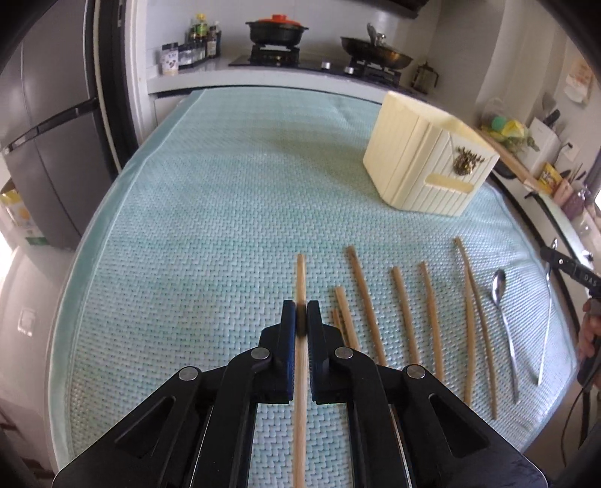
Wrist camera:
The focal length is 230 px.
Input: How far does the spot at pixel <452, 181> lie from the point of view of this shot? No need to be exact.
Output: 0.24 m
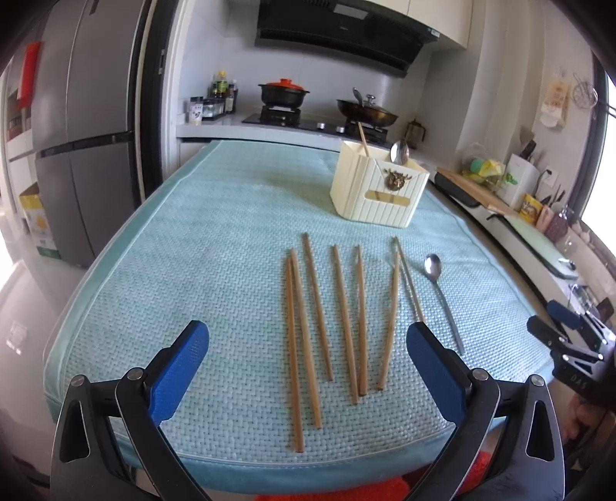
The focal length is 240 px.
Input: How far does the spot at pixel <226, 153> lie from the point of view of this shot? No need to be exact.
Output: 0.66 m
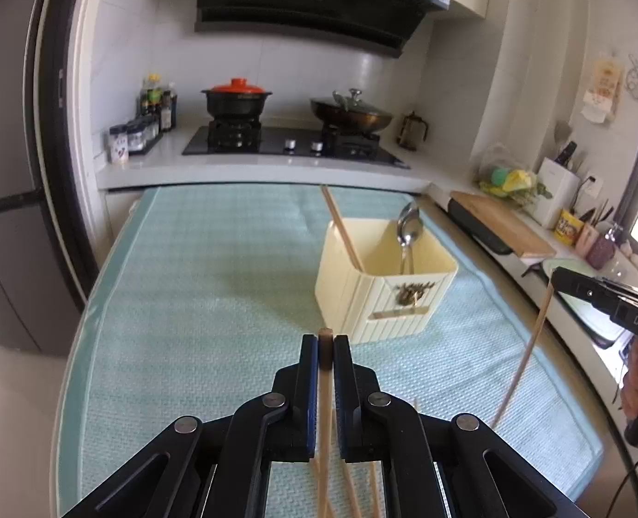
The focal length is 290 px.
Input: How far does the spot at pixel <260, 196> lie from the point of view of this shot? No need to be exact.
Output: 0.69 m
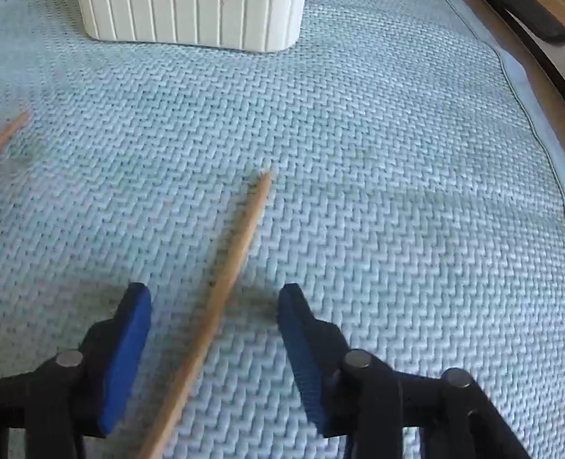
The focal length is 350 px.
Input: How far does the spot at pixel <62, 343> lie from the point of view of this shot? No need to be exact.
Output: 0.11 m
